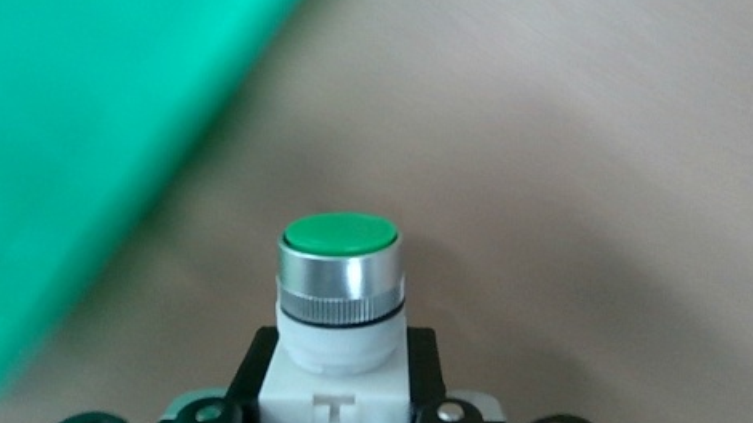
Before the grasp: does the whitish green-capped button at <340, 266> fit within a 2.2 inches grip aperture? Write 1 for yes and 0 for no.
1

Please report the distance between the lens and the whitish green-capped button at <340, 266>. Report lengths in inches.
4.8 inches.

